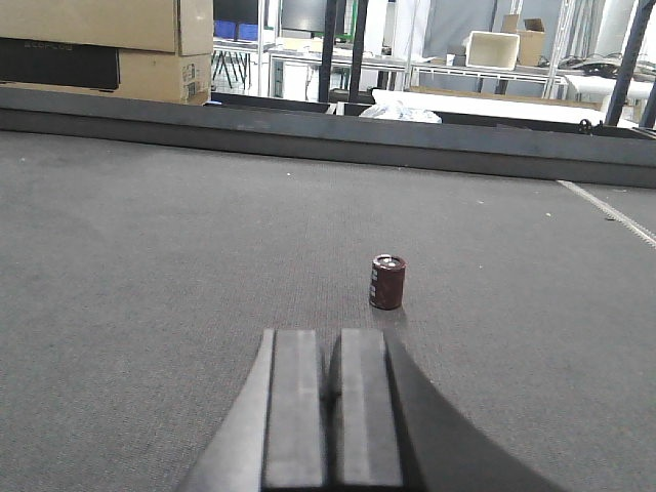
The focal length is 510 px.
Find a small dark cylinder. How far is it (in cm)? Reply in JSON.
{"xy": [388, 282], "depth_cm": 44.2}
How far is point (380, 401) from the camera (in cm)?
9.0
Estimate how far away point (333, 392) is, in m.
0.094
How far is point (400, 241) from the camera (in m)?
0.605
